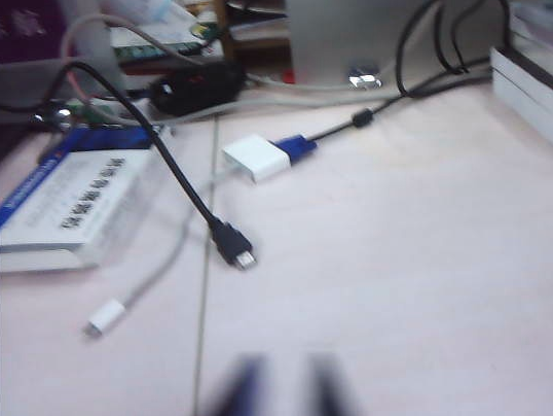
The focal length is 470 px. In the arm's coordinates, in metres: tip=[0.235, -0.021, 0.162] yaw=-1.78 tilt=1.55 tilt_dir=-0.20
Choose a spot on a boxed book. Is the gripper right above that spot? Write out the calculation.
Boxed book: pixel (72, 205)
Going straight down, the gripper lands: below the picture
Gap right in the picture: about -0.208 m
Gap up in the picture: about 0.244 m
Picture right, in the arm's axes = (cos(yaw), sin(yaw)) = (cos(-1.78), sin(-1.78)) = (-0.208, -0.978)
Picture up, in the arm's axes = (-sin(yaw), cos(yaw)) = (0.978, -0.208)
Move = gap right * picture right + gap up * picture up = -0.208 * (-0.208, -0.978) + 0.244 * (0.978, -0.208) = (0.282, 0.153) m
Goal = tip + move = (0.235, -0.021) + (0.282, 0.153) = (0.517, 0.132) m
Distance to move = sqrt(0.282^2 + 0.153^2) = 0.321 m
Lined up (within 0.02 m)? 0.321 >= 0.02, so no
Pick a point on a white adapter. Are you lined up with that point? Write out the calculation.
White adapter: pixel (257, 156)
Going straight down, the gripper lands: below the picture
Gap right in the picture: about -0.075 m
Gap up in the picture: about 0.323 m
Picture right, in the arm's axes = (cos(yaw), sin(yaw)) = (cos(-1.78), sin(-1.78)) = (-0.208, -0.978)
Picture up, in the arm's axes = (-sin(yaw), cos(yaw)) = (0.978, -0.208)
Move = gap right * picture right + gap up * picture up = -0.075 * (-0.208, -0.978) + 0.323 * (0.978, -0.208) = (0.331, 0.006) m
Goal = tip + move = (0.235, -0.021) + (0.331, 0.006) = (0.566, -0.015) m
Distance to move = sqrt(0.331^2 + 0.006^2) = 0.331 m
Lined up (within 0.02 m)? 0.331 >= 0.02, so no
